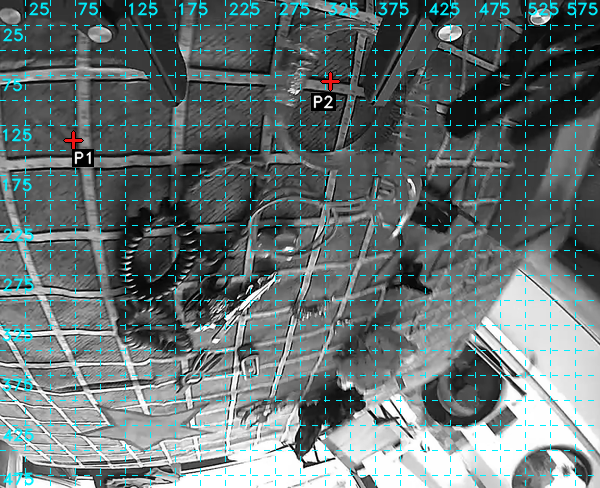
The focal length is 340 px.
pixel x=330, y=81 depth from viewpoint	14.9cm
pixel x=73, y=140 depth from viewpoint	11.4cm
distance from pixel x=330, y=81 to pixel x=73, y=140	12.4cm
